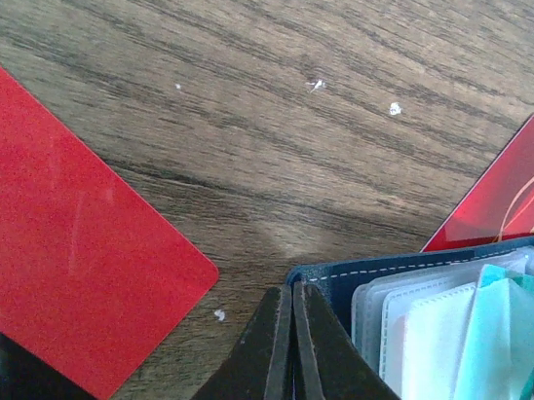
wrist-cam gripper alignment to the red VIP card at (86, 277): 1.8 inches to the left, 0.6 inches up.
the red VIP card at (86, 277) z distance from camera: 3.2 inches.
